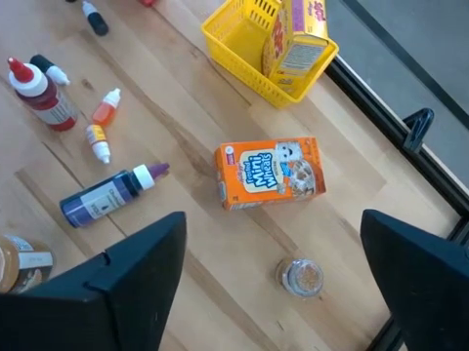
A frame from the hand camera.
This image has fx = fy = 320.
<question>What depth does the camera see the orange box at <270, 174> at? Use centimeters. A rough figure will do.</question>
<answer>~37 cm</answer>
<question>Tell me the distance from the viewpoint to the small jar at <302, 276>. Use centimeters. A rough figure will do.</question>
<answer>~34 cm</answer>
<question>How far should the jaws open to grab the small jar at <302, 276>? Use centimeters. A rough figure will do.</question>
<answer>~4 cm</answer>
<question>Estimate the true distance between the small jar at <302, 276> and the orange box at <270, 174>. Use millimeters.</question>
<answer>~119 mm</answer>
